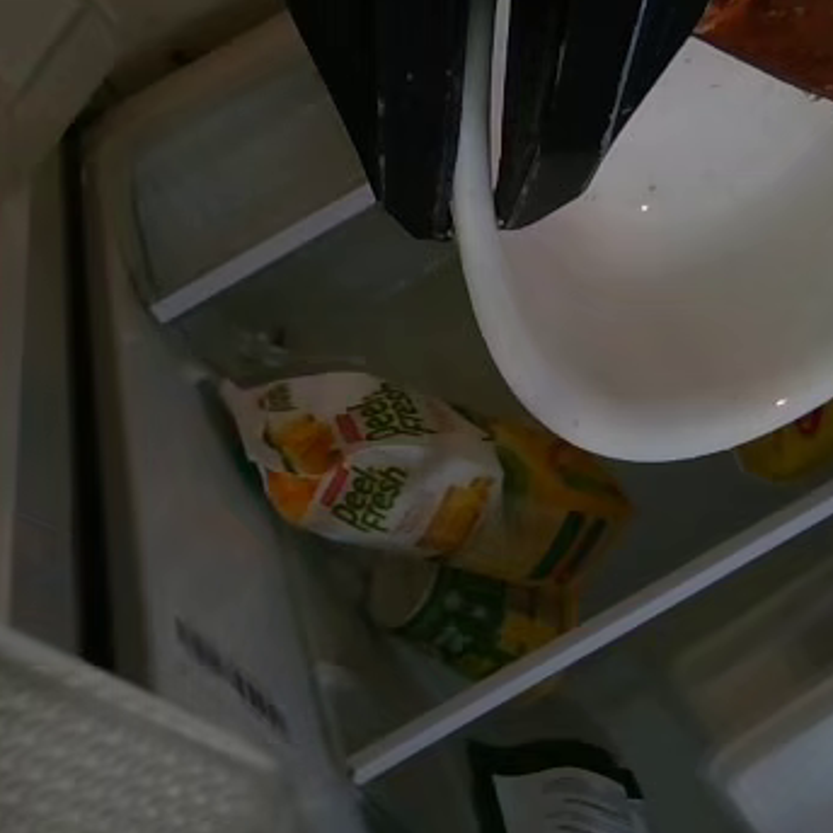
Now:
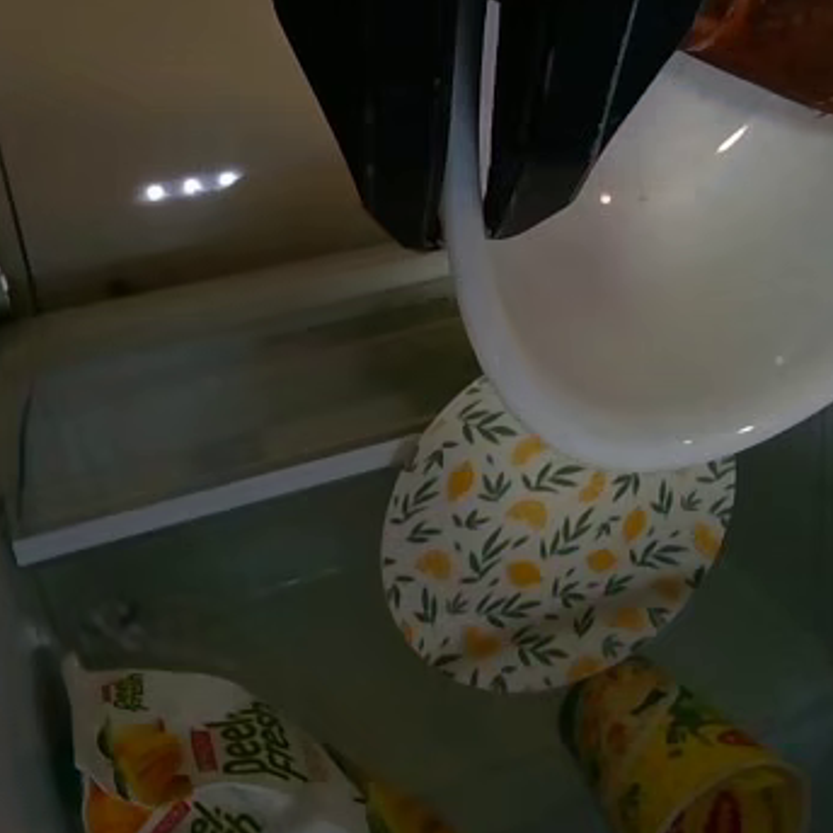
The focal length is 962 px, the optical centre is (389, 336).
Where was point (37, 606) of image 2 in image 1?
[187, 349]
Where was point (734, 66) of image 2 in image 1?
moved
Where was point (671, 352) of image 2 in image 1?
hidden
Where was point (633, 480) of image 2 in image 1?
hidden
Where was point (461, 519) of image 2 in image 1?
hidden
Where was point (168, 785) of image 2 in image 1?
[326, 458]
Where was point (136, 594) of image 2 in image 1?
[265, 321]
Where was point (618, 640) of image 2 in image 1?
hidden
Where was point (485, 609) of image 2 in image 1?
hidden
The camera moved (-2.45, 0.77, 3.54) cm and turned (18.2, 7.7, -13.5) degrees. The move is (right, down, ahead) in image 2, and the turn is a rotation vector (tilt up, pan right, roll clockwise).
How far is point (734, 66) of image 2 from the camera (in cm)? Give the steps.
Match in image 1: it moved, so can't triangulate
Depth by eye ≈ 12.4 cm
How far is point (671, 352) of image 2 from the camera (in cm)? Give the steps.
Match in image 1: hidden, so can't triangulate
Depth by eye ≈ 14.5 cm
